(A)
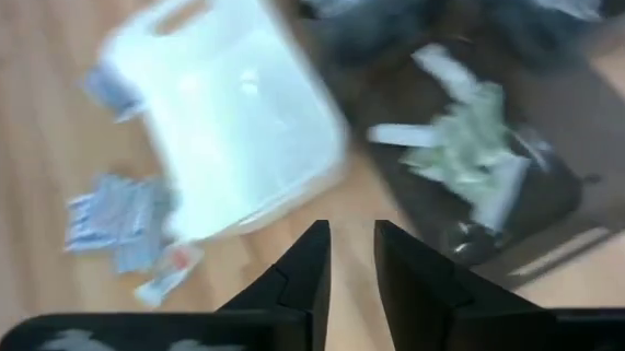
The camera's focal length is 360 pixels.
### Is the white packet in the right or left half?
Left

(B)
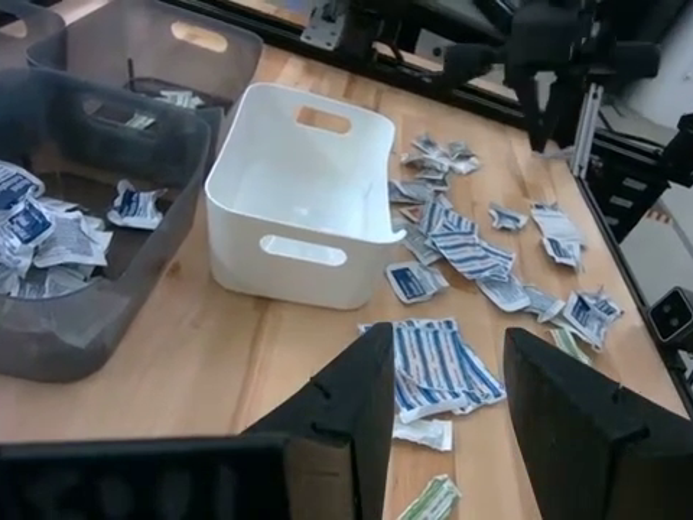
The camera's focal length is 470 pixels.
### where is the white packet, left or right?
Left

